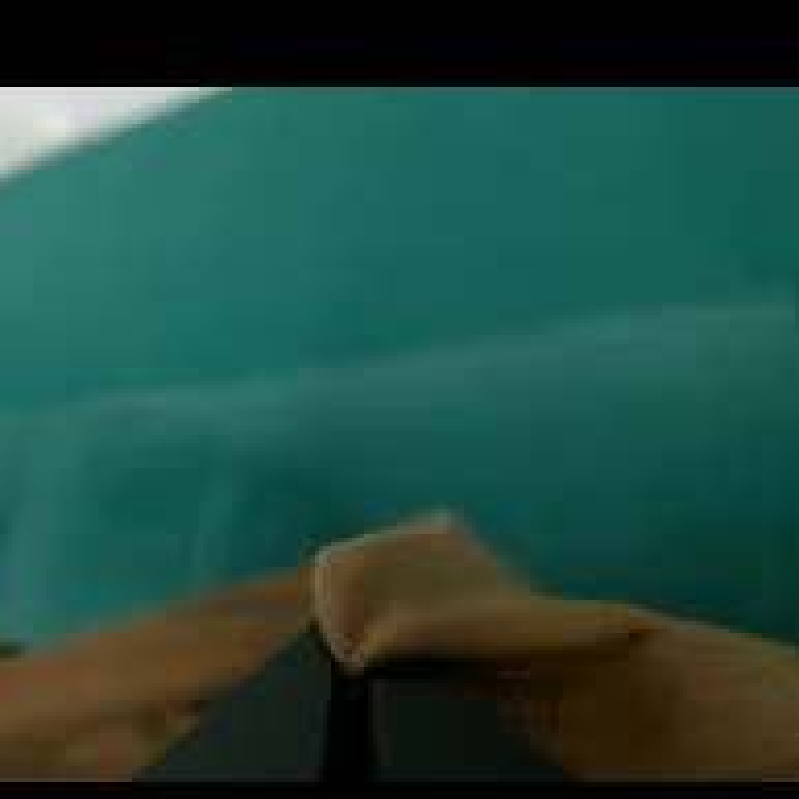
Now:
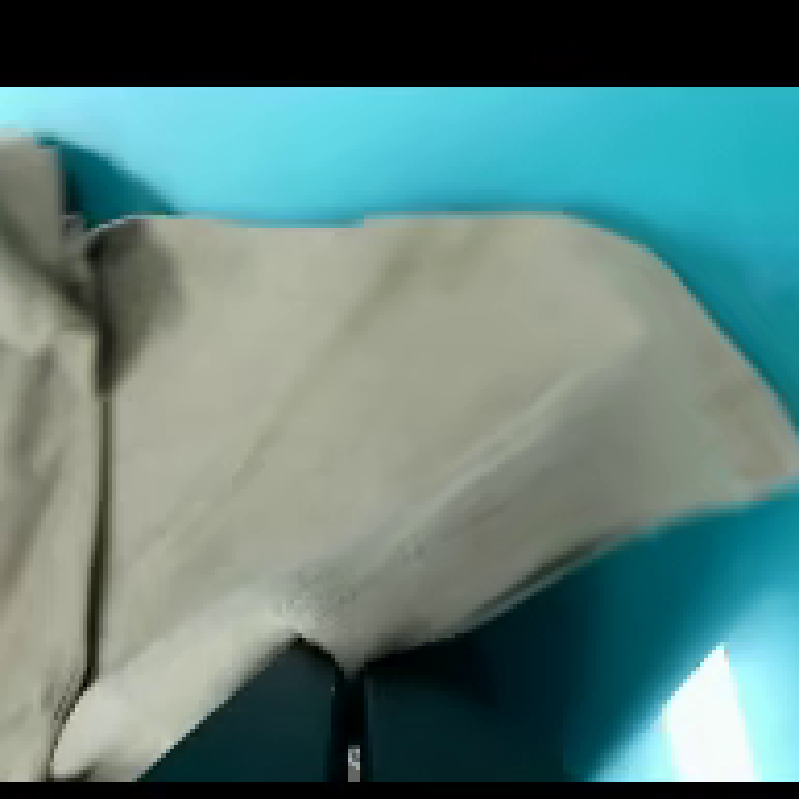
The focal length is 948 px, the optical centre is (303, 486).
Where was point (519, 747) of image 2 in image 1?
on the gripper
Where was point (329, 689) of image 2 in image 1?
on the gripper
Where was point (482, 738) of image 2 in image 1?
on the gripper
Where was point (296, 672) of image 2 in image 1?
on the gripper
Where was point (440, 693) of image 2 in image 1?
on the gripper
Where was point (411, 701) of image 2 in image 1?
on the gripper
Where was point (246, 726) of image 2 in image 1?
on the gripper
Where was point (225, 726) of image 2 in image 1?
on the gripper
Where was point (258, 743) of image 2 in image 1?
on the gripper
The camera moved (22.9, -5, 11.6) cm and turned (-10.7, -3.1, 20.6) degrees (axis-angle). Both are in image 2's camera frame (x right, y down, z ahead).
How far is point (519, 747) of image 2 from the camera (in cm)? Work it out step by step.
Same point in image 1: it moves with the camera, so can't triangulate
Depth ≈ 11.4 cm
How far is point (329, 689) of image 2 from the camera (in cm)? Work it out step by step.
Same point in image 1: it moves with the camera, so can't triangulate
Depth ≈ 13.1 cm
